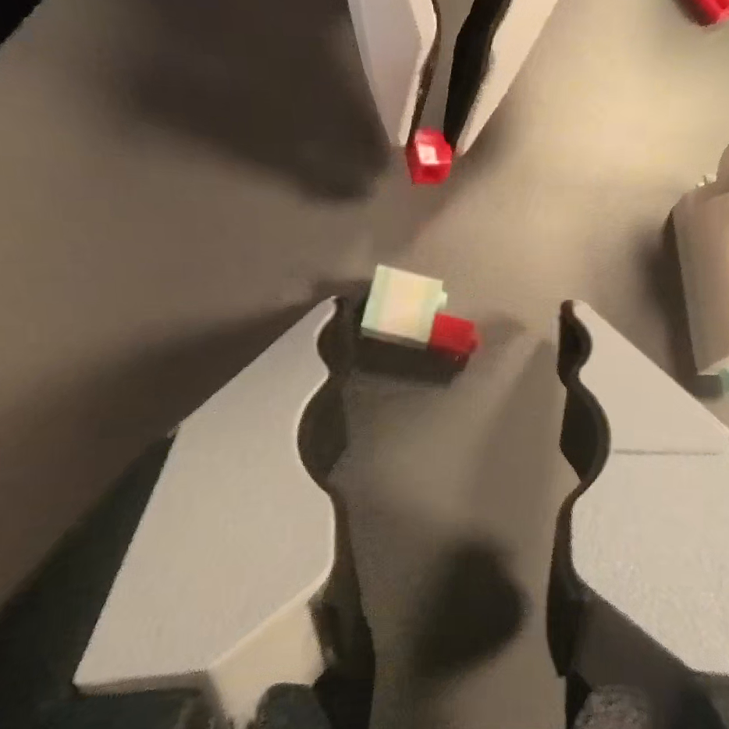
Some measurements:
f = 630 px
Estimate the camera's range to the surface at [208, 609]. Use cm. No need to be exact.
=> 7 cm
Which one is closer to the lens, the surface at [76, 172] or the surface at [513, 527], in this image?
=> the surface at [513, 527]
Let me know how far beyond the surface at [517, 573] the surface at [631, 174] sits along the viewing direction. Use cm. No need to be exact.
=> 3 cm
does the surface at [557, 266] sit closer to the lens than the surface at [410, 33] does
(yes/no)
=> no
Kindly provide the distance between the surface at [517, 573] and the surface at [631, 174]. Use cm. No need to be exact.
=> 11 cm
